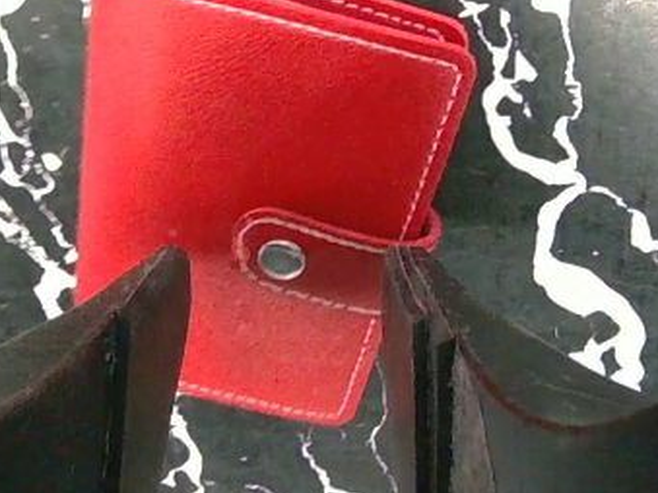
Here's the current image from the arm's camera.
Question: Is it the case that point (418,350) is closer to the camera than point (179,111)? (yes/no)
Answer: yes

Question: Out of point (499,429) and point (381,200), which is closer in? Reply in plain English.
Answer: Of point (499,429) and point (381,200), the one in front from the camera's view is point (499,429).

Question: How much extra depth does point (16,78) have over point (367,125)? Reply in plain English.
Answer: Point (16,78) is farther from the camera than point (367,125) by 0.033 metres.

